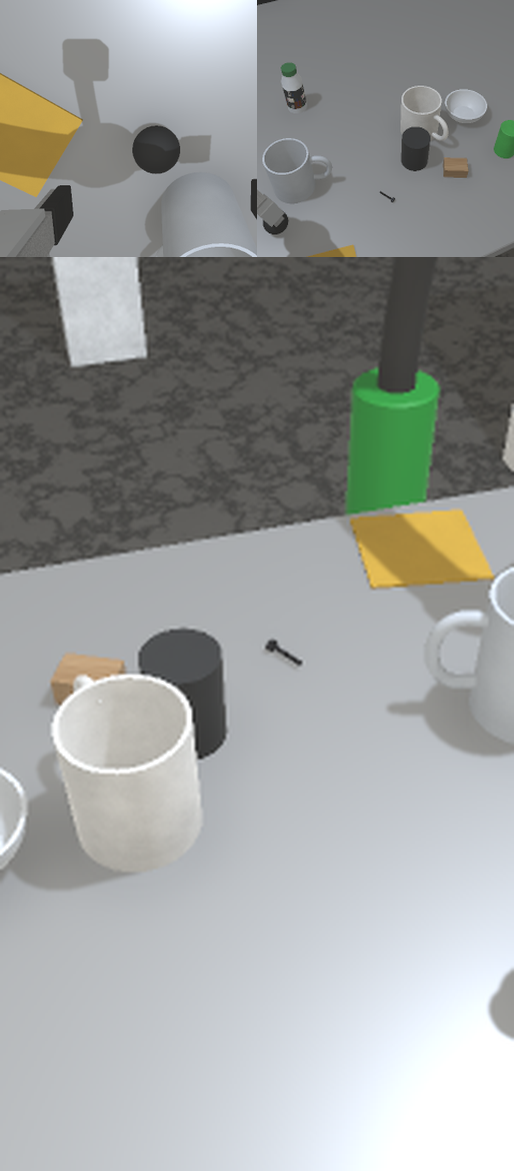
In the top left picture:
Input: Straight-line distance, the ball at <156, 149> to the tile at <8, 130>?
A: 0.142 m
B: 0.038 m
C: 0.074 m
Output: A: 0.142 m
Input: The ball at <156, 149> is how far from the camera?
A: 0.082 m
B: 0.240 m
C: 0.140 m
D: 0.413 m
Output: B: 0.240 m
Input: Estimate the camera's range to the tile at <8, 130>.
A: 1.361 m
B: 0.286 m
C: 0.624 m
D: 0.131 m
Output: B: 0.286 m
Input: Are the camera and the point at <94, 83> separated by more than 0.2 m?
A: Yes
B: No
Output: A: Yes
